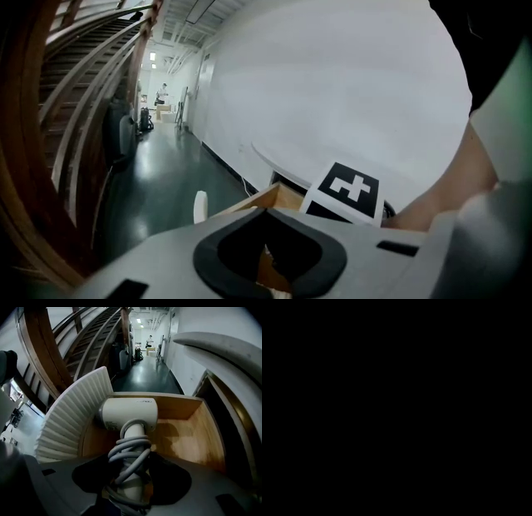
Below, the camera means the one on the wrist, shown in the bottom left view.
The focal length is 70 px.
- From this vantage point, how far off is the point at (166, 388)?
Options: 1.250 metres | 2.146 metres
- 1.250 metres
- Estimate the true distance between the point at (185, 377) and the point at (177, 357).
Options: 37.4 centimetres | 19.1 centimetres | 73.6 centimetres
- 73.6 centimetres
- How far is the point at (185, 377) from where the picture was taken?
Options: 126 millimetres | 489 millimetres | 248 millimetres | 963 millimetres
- 963 millimetres
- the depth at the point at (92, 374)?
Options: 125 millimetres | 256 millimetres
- 125 millimetres
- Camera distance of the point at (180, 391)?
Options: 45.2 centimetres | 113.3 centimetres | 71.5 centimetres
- 113.3 centimetres
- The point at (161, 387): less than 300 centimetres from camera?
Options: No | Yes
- Yes
